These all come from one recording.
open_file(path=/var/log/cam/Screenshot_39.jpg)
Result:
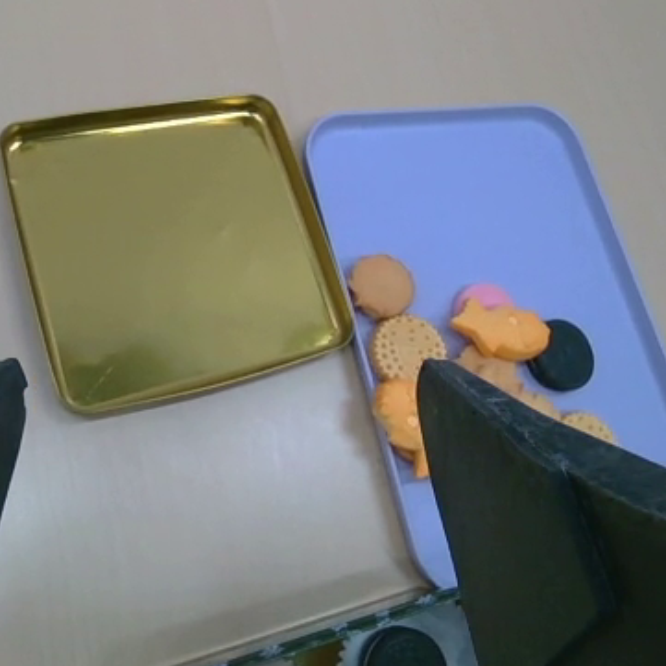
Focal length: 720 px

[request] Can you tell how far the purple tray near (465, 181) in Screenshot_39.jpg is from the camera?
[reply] 0.497 meters.
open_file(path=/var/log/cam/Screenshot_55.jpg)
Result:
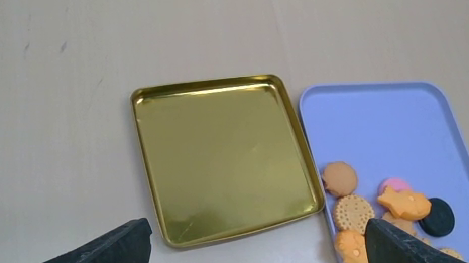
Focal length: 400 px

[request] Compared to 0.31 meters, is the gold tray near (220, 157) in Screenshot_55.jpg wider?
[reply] No.
